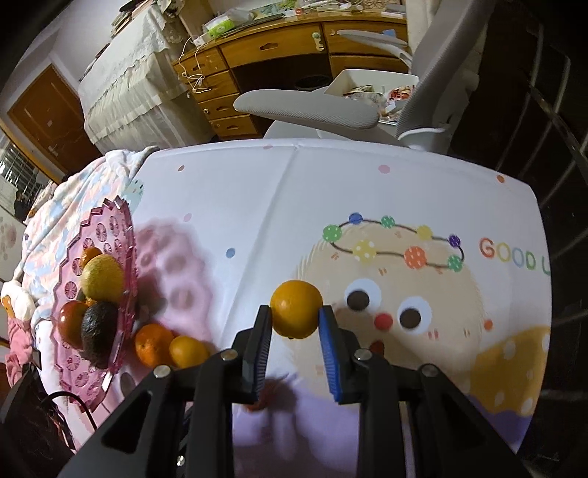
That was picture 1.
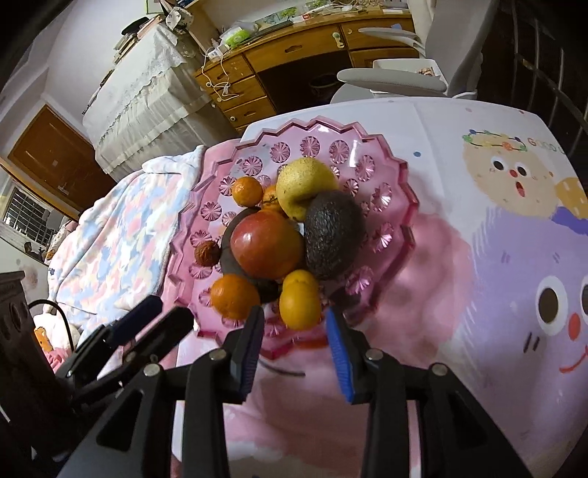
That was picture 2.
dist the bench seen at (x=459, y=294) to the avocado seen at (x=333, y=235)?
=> The distance is about 5.5 inches.
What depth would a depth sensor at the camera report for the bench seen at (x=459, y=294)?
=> The bench seen at (x=459, y=294) sits about 6.8 inches away.
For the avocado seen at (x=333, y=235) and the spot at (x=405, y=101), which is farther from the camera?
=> The spot at (x=405, y=101) is deeper.
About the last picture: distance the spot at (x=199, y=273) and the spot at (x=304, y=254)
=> Looks like 5.2 inches.
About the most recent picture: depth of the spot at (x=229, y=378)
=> About 2.7 inches from the camera.
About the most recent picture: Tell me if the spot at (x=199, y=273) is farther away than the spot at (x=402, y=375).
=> yep
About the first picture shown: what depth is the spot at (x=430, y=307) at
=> Maybe 5.9 inches.
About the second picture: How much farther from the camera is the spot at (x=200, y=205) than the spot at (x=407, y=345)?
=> The spot at (x=200, y=205) sits 4.1 inches further back.
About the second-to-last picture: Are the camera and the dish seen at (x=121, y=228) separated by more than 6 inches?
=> yep
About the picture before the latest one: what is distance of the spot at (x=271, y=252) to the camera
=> 8.0 inches.
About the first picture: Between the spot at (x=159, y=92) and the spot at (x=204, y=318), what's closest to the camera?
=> That would be the spot at (x=204, y=318).
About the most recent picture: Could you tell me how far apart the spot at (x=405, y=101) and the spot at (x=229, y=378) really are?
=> Straight line: 17.4 inches.
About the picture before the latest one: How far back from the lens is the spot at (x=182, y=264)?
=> It's roughly 8.9 inches from the lens.
